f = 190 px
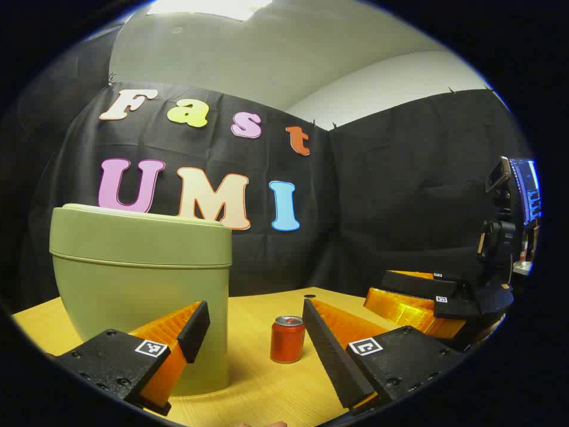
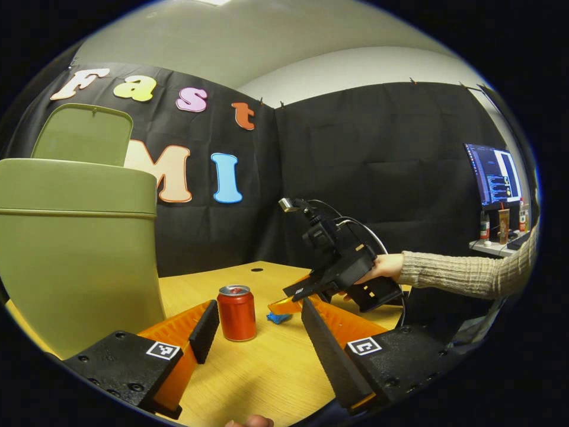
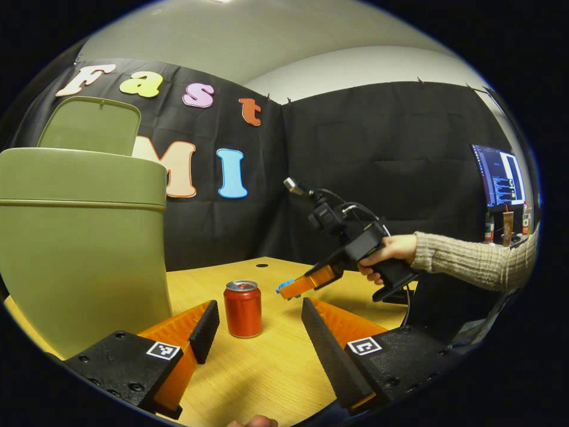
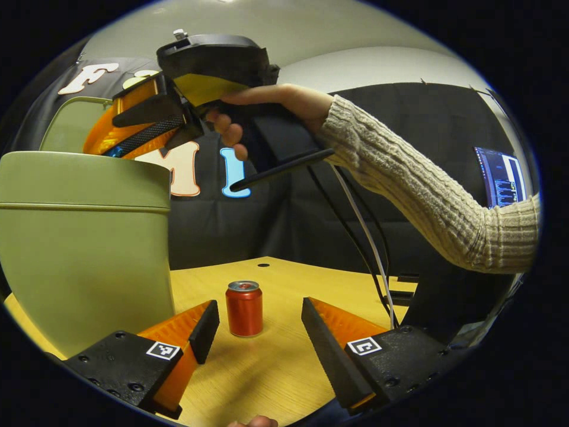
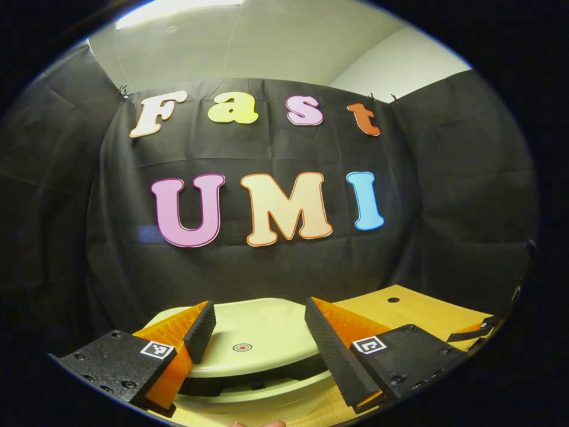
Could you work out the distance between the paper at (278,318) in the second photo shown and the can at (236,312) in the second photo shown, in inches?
My estimate is 4.6 inches.
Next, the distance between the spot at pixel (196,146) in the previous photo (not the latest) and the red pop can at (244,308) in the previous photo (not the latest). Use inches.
roughly 31.0 inches
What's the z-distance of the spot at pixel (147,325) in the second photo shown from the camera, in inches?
Estimated at 4.5 inches.
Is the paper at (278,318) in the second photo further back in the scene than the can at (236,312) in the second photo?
Yes
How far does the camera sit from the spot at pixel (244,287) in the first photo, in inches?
I'd say 30.3 inches.
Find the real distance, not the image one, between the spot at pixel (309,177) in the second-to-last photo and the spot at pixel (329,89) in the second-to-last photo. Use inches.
It's about 34.0 inches.
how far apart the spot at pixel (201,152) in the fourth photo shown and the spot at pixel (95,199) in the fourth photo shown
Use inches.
30.7 inches
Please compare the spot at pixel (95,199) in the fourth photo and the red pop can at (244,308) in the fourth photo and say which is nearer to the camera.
The closer one is the spot at pixel (95,199) in the fourth photo.
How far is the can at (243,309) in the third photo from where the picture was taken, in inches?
The depth is 9.4 inches.
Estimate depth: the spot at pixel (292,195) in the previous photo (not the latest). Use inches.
The depth is 44.7 inches.
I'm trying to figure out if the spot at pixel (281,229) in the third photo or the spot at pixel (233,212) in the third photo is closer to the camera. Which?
The spot at pixel (233,212) in the third photo, by the look of it.
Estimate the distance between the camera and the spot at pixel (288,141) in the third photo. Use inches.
Estimated at 46.2 inches.
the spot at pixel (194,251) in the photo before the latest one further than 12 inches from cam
Yes
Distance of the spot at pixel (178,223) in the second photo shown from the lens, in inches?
About 27.0 inches.
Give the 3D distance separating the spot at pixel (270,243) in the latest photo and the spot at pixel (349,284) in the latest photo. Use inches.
Approximately 16.4 inches.
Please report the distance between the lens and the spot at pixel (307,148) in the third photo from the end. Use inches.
The spot at pixel (307,148) in the third photo from the end sits about 43.5 inches away.
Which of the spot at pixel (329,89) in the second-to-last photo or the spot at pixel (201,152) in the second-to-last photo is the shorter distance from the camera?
The spot at pixel (201,152) in the second-to-last photo is nearer.
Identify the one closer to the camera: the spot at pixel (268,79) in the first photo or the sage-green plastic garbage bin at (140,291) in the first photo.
I'd say the sage-green plastic garbage bin at (140,291) in the first photo.
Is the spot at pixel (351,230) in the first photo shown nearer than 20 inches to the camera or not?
No
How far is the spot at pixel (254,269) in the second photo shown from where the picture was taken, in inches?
Estimated at 32.4 inches.
